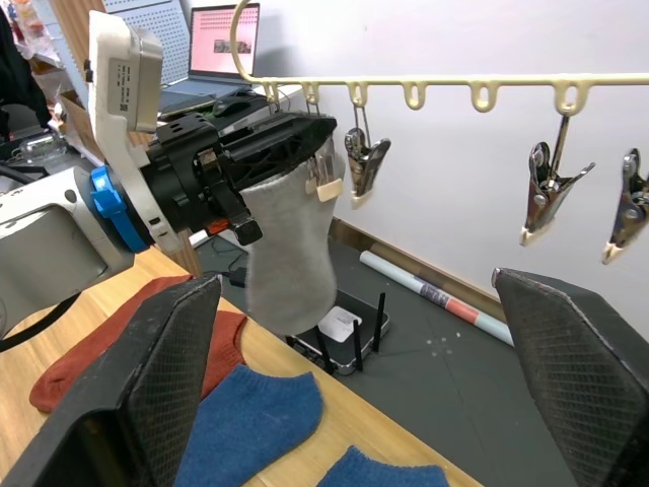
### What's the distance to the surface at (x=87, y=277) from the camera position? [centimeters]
21.0 centimeters

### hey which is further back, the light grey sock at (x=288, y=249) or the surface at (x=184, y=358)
the light grey sock at (x=288, y=249)

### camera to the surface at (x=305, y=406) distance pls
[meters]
0.349 meters

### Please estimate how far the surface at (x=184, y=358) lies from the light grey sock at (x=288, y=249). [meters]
0.228 meters

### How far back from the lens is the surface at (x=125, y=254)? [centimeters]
21.6 centimeters

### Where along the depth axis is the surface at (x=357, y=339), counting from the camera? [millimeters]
1053 millimeters

